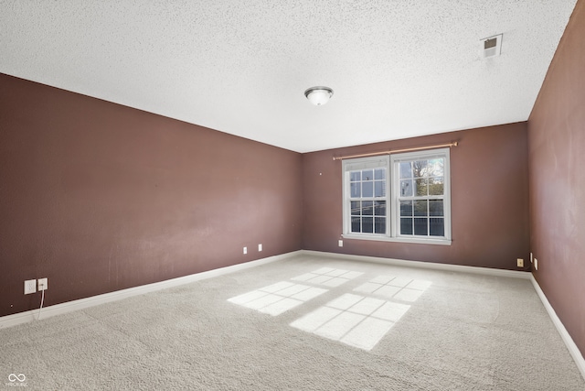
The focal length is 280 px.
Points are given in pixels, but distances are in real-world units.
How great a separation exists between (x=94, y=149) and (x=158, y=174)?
0.79 metres

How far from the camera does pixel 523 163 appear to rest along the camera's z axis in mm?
4105

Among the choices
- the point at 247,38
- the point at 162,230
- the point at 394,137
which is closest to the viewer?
the point at 247,38

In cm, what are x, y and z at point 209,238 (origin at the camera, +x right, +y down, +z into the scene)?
(-131, 68, 438)

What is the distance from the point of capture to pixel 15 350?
83.5 inches

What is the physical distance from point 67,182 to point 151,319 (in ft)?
5.59

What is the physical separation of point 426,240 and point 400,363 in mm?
3314

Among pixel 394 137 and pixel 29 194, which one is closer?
pixel 29 194

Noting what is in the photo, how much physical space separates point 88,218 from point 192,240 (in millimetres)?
1369

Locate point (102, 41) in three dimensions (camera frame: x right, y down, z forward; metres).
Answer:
(-1.47, -1.19, 2.15)

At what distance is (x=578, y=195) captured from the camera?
73.5 inches

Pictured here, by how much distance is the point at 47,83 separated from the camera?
285cm

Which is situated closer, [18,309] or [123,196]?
[18,309]

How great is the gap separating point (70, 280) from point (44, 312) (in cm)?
34

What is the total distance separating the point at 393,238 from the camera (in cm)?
516

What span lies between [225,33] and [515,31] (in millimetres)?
2115

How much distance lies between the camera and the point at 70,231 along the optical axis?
2961 mm

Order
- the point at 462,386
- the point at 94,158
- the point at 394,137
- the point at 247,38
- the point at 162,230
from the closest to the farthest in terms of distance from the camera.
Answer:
the point at 462,386 < the point at 247,38 < the point at 94,158 < the point at 162,230 < the point at 394,137

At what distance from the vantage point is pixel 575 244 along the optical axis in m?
1.94

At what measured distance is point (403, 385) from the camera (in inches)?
66.1

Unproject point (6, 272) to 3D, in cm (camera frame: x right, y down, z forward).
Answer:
(-265, 71, 257)

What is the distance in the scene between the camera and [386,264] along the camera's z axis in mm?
5137

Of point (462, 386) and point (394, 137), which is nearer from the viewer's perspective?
point (462, 386)
